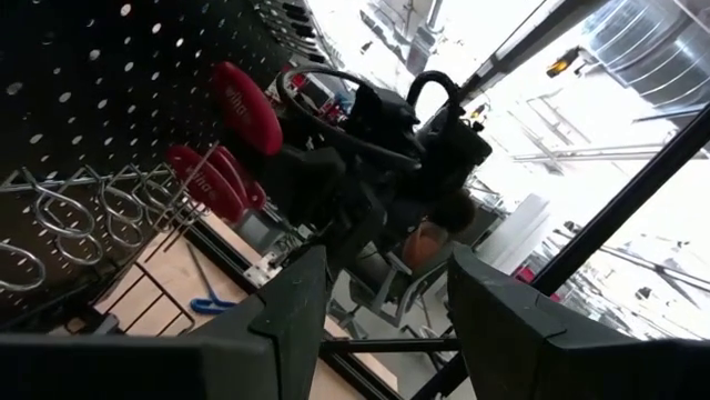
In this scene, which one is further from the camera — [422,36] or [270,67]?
[422,36]

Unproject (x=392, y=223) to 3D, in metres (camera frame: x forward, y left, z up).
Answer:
(0.335, -0.032, -0.019)

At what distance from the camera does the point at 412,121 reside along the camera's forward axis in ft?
0.90

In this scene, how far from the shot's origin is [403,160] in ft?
0.92

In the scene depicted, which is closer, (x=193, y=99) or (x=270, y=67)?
(x=193, y=99)

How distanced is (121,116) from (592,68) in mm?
3545

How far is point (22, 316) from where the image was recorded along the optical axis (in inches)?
11.22

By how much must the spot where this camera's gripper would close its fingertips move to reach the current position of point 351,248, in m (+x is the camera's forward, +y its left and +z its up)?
(0.123, 0.014, -0.010)

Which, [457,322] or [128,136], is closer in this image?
[457,322]

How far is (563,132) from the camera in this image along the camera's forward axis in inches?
150.56

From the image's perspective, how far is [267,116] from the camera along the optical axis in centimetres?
22.1

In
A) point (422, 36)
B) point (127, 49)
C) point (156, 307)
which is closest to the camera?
point (127, 49)

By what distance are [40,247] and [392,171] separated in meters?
0.25

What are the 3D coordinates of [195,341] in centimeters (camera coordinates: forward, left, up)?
(3.6, 1.6, -1.4)

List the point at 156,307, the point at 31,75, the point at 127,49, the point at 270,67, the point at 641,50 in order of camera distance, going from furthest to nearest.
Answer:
the point at 641,50 → the point at 156,307 → the point at 270,67 → the point at 127,49 → the point at 31,75

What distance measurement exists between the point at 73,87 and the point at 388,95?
0.656 feet

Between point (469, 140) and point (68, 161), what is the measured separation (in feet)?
0.94

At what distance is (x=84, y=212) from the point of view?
23.6cm

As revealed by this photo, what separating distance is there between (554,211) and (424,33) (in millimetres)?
2752

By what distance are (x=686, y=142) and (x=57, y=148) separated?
87.1 centimetres

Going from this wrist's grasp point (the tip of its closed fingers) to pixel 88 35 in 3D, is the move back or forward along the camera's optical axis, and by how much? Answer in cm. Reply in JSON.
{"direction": "forward", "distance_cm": 4.9}

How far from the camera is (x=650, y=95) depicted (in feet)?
7.12

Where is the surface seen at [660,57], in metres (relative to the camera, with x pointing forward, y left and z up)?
(1.998, -1.706, 0.818)

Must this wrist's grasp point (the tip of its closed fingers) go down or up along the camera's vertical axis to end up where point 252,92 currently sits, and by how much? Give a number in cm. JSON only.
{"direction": "up", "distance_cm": 8.7}

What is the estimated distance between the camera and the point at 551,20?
1.78 meters

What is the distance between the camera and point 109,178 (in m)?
0.25

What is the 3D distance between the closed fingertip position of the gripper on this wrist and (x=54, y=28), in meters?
0.16
